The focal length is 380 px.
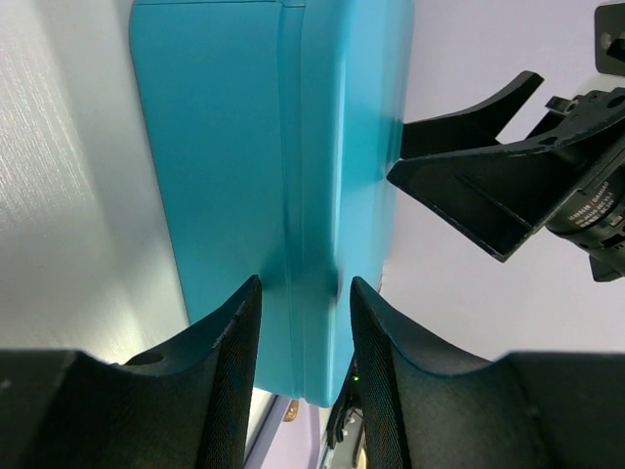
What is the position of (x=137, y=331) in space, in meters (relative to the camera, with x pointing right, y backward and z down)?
(-0.068, -0.147, 0.037)

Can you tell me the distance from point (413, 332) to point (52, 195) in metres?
0.10

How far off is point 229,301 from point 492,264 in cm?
78.9

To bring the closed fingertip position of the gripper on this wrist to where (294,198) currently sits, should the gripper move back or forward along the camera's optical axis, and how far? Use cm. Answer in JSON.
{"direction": "back", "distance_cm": 1.9}

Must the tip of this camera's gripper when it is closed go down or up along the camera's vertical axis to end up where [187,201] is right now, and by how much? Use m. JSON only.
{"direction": "up", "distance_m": 0.031}

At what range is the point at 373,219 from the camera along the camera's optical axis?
0.20m

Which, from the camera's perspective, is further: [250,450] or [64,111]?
[250,450]

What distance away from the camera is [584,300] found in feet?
2.49

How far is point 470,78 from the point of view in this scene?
62.2cm

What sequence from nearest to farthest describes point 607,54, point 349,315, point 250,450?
point 349,315 → point 607,54 → point 250,450

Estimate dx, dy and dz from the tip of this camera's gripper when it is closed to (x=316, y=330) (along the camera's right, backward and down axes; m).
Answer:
(0.005, -0.007, 0.020)

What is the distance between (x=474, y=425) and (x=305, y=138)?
0.09 m

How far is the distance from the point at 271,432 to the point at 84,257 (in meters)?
0.24

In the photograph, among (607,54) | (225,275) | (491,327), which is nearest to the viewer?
(225,275)

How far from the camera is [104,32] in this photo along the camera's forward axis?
0.369ft

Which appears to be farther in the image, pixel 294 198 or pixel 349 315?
pixel 349 315

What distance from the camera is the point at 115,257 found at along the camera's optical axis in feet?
0.43

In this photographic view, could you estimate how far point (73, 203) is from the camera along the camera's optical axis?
0.368 feet

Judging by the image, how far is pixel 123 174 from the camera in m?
0.13

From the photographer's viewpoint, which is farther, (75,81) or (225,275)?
(225,275)

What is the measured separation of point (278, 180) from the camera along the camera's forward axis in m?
0.13

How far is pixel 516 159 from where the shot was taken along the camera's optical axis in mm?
201

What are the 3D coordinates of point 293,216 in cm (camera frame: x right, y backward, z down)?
(-0.7, -13.4, -0.7)

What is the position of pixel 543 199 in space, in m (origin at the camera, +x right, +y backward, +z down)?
(0.124, -0.205, -0.020)

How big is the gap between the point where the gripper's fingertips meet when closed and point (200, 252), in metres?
0.04

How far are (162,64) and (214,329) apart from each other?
8.7 centimetres

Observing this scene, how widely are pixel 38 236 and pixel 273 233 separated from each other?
0.07 metres
